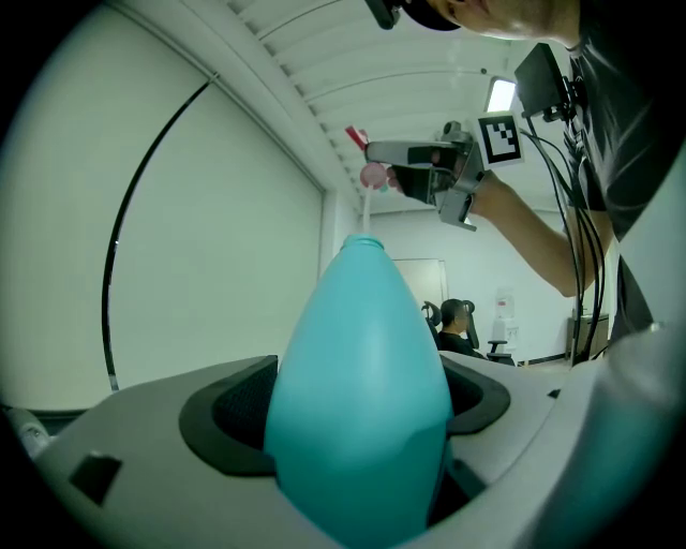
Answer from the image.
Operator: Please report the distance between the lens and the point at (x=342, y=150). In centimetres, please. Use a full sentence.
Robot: In camera coordinates, the point at (x=342, y=150) has a depth of 176.7 centimetres.
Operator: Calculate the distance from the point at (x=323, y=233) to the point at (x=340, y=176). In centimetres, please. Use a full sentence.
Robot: The actual distance between the point at (x=323, y=233) and the point at (x=340, y=176) is close to 85.4 centimetres.
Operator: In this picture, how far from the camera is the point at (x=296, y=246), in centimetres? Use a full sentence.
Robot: From the viewpoint of this photo, the point at (x=296, y=246) is 163.1 centimetres away.
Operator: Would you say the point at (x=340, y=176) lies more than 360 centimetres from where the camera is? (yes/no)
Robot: no
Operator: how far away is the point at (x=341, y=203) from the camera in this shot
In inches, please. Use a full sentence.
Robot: Measured from the camera, the point at (x=341, y=203) is 88.0 inches away.
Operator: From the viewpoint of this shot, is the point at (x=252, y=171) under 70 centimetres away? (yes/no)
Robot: no
